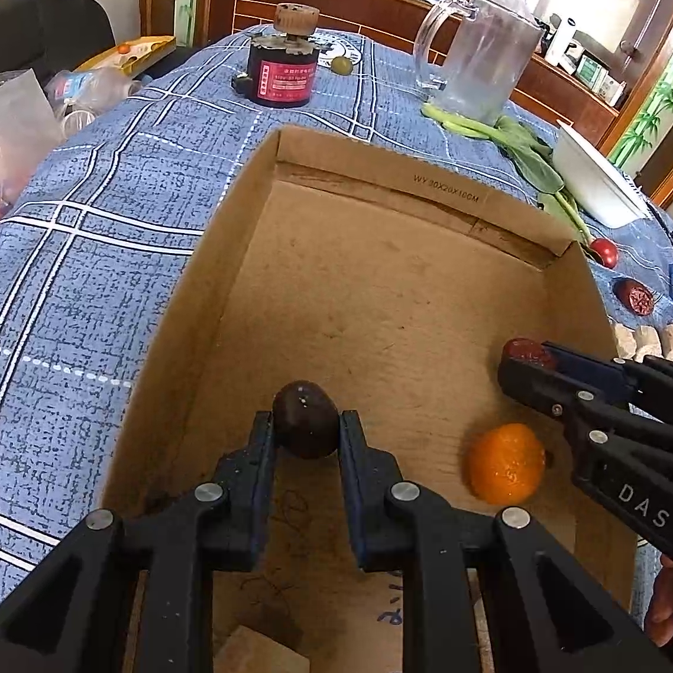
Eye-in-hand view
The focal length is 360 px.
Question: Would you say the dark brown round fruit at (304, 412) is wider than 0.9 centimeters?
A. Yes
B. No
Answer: A.

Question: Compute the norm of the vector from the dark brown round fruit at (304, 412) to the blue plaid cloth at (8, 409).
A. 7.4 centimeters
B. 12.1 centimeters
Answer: B.

